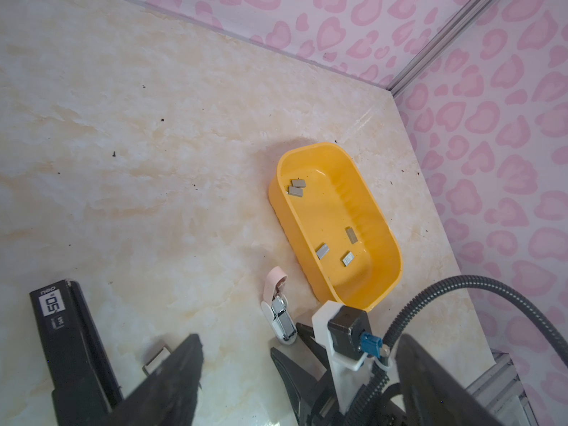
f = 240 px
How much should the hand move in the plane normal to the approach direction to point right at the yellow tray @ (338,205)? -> 84mm to the right; 110mm down.
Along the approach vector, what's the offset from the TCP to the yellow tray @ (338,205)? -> 351mm.
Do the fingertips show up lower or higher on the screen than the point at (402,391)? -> Higher.
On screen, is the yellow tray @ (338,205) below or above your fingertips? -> Above.
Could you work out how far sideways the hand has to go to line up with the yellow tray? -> 84mm to the right.
